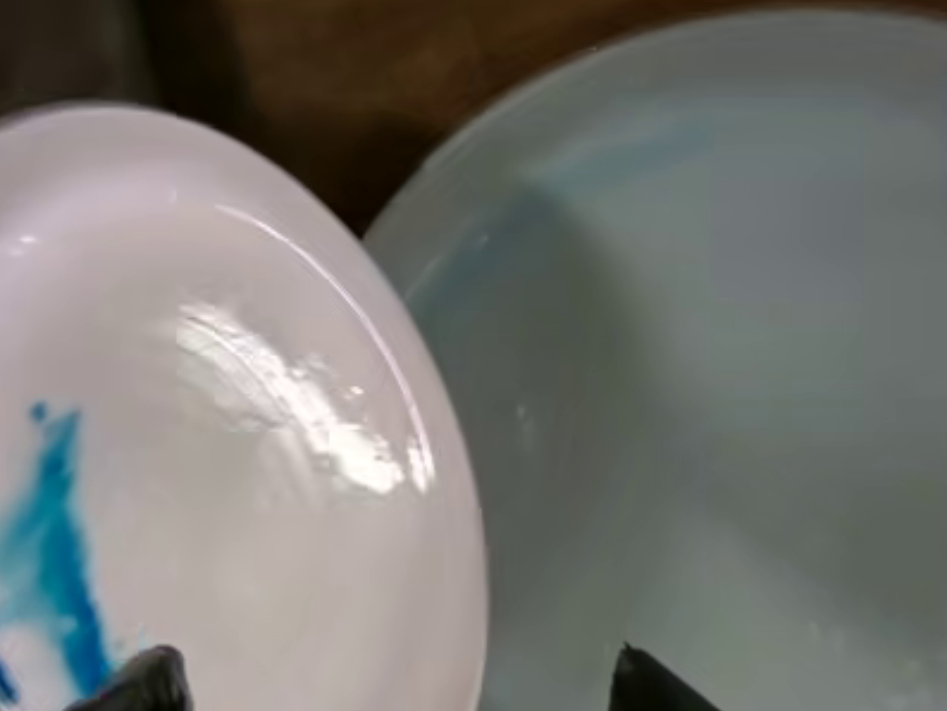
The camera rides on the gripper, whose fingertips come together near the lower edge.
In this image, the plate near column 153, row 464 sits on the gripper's left.
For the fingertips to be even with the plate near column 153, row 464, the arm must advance 8.9 cm.
